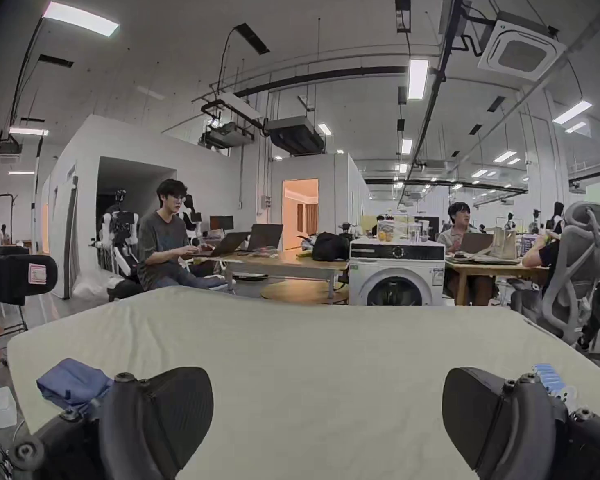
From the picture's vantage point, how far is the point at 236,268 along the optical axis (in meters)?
1.57

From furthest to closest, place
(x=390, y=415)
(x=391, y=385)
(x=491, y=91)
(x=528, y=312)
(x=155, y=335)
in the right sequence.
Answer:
(x=491, y=91) > (x=528, y=312) > (x=155, y=335) > (x=391, y=385) > (x=390, y=415)

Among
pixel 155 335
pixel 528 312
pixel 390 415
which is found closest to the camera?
pixel 390 415

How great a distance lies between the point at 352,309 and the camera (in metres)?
1.03

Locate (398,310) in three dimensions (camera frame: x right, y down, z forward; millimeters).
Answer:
(446, 318, 963)

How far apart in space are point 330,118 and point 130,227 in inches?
287.65

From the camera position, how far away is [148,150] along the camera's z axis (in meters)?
4.07

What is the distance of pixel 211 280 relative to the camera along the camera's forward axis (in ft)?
7.18

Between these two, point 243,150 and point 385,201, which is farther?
point 385,201

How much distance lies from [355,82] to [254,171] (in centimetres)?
391.1

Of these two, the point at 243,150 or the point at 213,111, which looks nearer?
the point at 213,111

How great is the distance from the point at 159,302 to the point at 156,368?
0.66 m

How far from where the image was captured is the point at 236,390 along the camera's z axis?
0.44 metres

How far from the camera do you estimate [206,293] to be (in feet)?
4.25

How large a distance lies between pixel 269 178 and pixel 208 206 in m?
2.09

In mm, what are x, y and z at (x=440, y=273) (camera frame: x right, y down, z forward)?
(827, 187, 1198)

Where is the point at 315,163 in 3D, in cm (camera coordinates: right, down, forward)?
(42.8, -223.5, 655.1)

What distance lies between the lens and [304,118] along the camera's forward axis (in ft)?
16.59

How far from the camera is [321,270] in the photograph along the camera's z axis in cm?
139.8

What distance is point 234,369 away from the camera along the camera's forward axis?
0.53 metres

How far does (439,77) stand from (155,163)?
5668 millimetres

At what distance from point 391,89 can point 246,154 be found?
4747 millimetres

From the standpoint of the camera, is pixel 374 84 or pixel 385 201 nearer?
pixel 374 84
